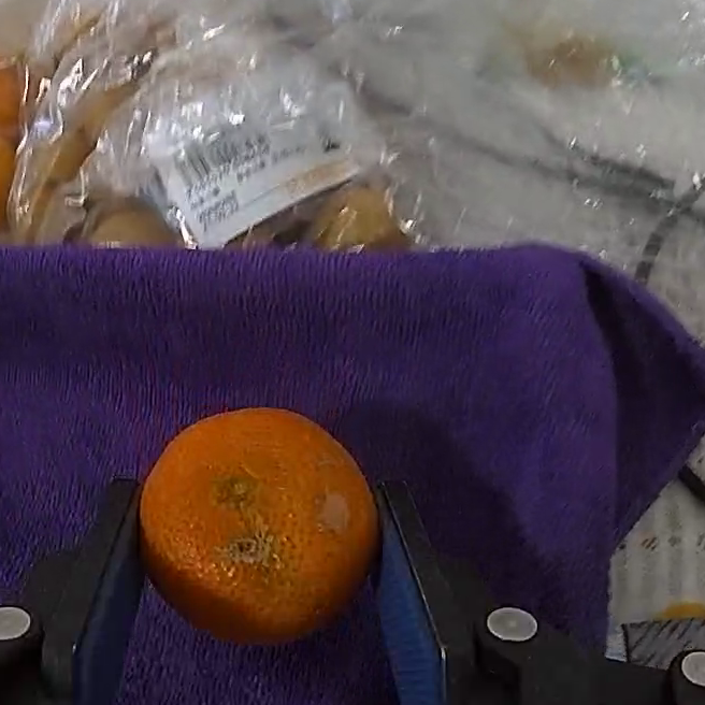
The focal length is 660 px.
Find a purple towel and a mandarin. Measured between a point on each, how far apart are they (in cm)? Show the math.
Purple towel: at (31, 374), depth ≈ 15.9 cm
Mandarin: at (259, 527), depth ≈ 9.4 cm
Difference across the image ≈ 6.0 cm
Depth difference = 15.9 - 9.4 = 6.5 cm
Total distance = √(difference across the image² + depth difference²) = √(6.0² + 6.5²) = 8.8 cm
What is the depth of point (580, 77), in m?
0.172
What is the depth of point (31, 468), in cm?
15.3
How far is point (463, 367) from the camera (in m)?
0.128
